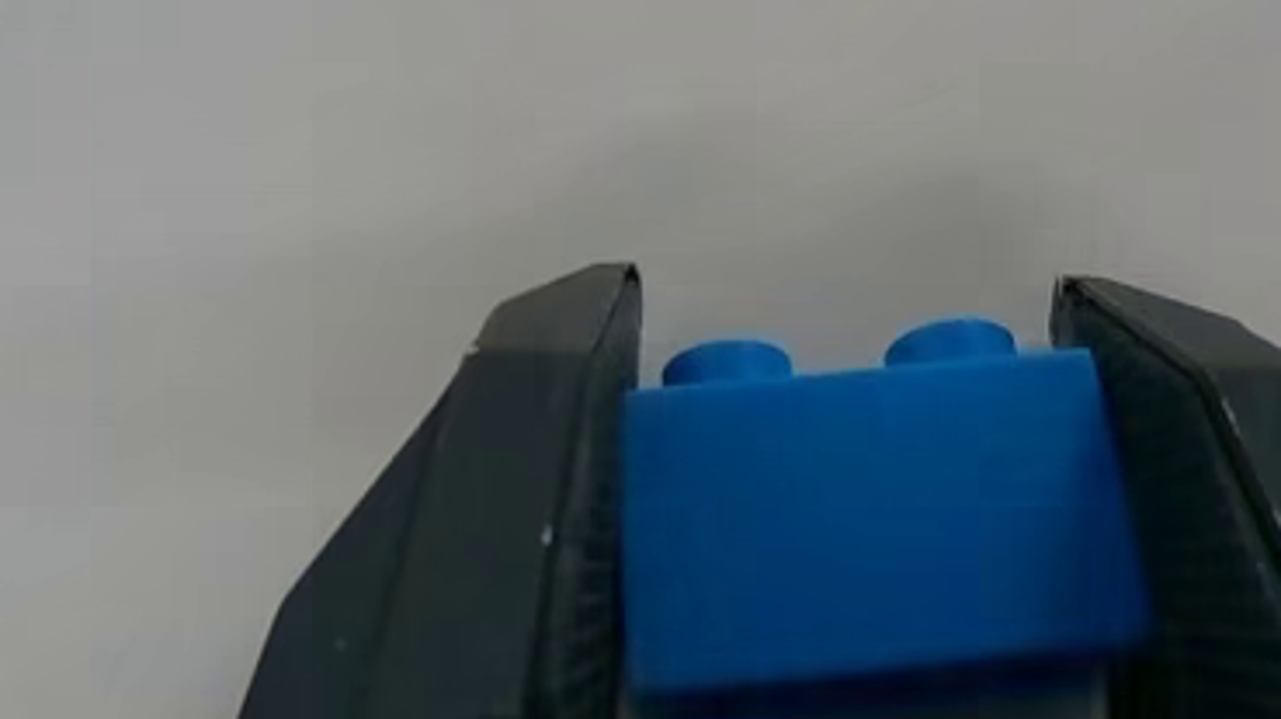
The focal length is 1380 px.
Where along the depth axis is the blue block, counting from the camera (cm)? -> 8.1 cm.
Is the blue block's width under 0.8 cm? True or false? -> False.
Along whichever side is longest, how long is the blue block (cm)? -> 3.2 cm.
